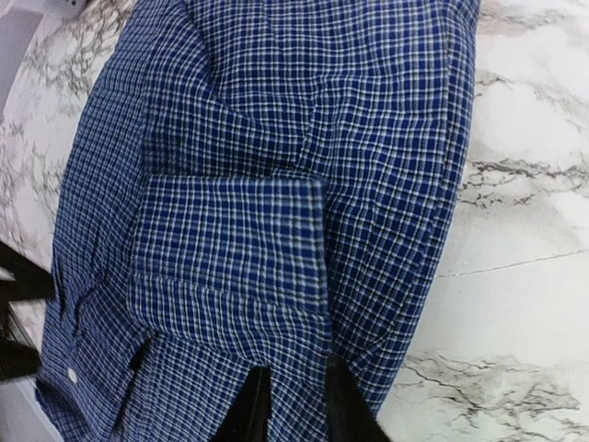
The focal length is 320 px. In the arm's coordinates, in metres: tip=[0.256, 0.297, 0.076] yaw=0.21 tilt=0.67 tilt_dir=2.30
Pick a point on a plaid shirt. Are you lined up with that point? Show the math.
Plaid shirt: at (262, 179)
Going straight down, the gripper lands at: (323, 346)
Offset right in the picture ≈ -0.020 m
Offset up in the picture ≈ 0.073 m
Picture right, in the arm's axes = (cos(yaw), sin(yaw)) = (cos(0.21), sin(0.21)) = (0.978, 0.208)
Picture up, in the arm's axes = (-sin(yaw), cos(yaw)) = (-0.208, 0.978)
Move = offset right × picture right + offset up × picture up = -0.020 × (0.978, 0.208) + 0.073 × (-0.208, 0.978) = (-0.035, 0.067) m
Goal = tip + move = (0.256, 0.297) + (-0.035, 0.067) = (0.221, 0.364) m
Length of the move = √((-0.035)² + 0.067²) = 0.076 m
Lined up (within 0.02 m)? 0.076 ≥ 0.02, so no
